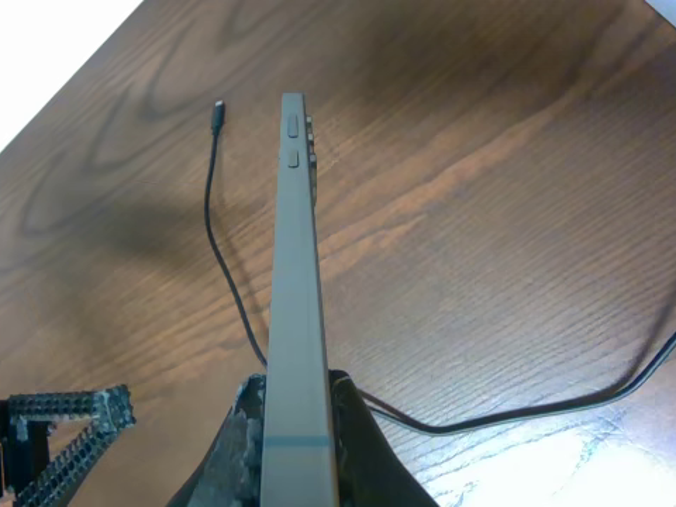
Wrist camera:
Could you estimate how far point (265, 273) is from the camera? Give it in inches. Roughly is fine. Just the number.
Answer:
15
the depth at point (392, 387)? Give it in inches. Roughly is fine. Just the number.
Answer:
14
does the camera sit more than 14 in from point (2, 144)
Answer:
Yes.
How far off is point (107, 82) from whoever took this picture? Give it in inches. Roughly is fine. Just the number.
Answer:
18
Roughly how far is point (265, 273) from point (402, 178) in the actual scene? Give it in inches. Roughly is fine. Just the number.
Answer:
5
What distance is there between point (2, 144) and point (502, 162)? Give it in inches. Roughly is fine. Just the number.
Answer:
21
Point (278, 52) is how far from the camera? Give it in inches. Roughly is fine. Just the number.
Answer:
16
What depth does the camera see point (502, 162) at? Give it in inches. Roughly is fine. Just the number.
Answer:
14
